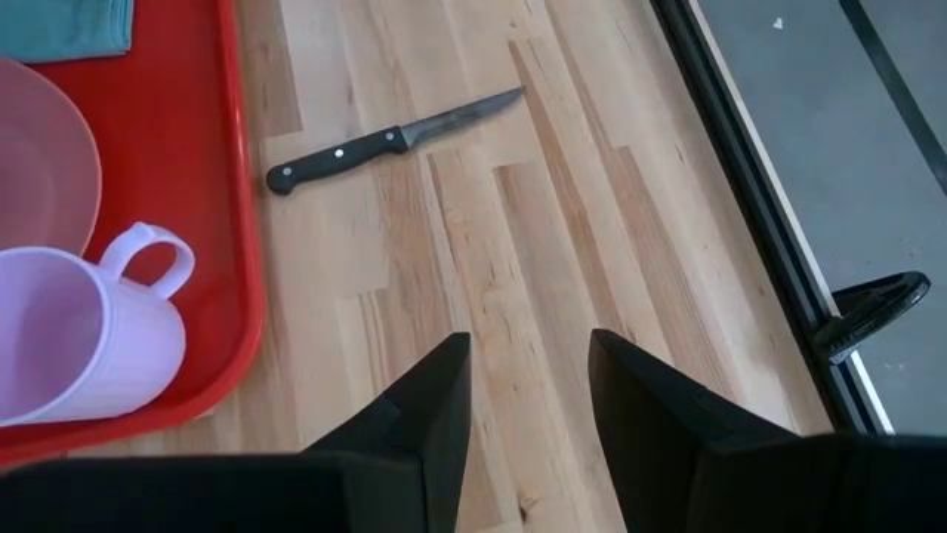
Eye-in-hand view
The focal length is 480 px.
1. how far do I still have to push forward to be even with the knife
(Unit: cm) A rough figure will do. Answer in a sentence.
Projected onto the approach axis, the distance from the fingertips to the knife comes to 28 cm.
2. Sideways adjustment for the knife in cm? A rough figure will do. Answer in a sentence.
The left/right gap between the gripper fingers and the knife measures 8 cm left.
